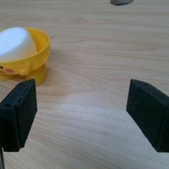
Query: Which of the soap at 10,44 and the spot at 74,46 is at the greater distance from the camera?
Result: spot at 74,46
Query: Straight-line distance, the spot at 152,98 to the soap at 10,44 (centimeters)? Digits only.
Result: 17.3
Query: Please tell me whether the spot at 34,110 or the dish at 24,66 is farther from the camera.
Result: dish at 24,66
Query: Any idea how far the spot at 144,84 is from the dish at 24,66 (centimeters)? Digits only.
Result: 14.1
Query: I need the actual distance from the spot at 124,119 to the spot at 165,157, not the on-screen one. Give it in centimeters. Digits only.
Result: 4.8
Query: quick check: the spot at 4,53 or the spot at 152,98 closer to cam?
Result: spot at 152,98
Query: Check which of the spot at 144,84 and the spot at 124,119 is farther from the camera.
Result: spot at 124,119
Query: Depth estimate for the spot at 165,157, please. Give it in centimeters. Digits only.
Result: 14.3
